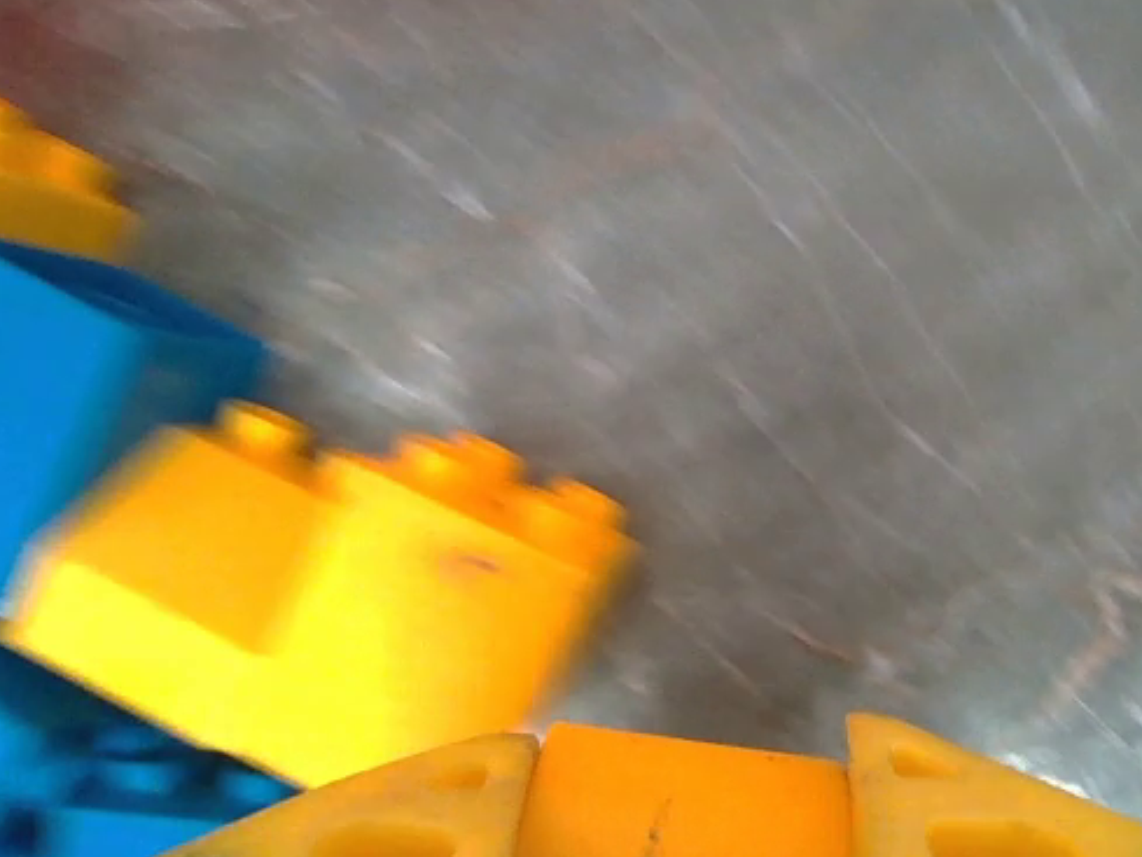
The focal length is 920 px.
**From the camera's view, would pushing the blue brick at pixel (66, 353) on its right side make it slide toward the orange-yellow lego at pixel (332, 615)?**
No

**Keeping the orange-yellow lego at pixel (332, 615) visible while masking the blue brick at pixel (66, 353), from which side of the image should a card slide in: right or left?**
Left

